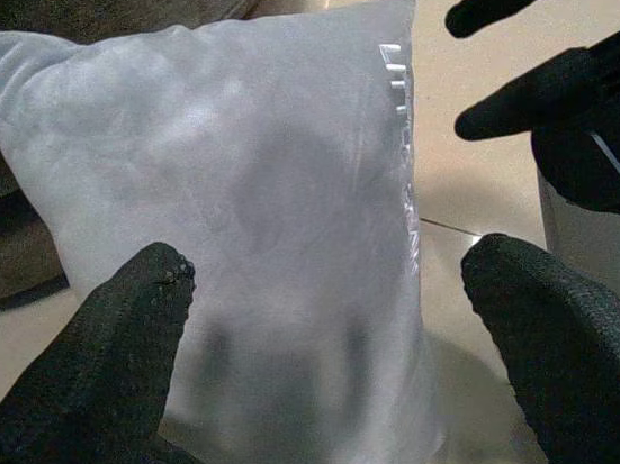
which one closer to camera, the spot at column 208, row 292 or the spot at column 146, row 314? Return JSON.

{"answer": "spot at column 146, row 314"}

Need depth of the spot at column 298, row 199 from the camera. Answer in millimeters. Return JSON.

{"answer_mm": 232}

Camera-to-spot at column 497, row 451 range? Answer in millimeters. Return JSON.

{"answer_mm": 461}

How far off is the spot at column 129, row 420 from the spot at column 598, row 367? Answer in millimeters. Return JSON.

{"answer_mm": 71}

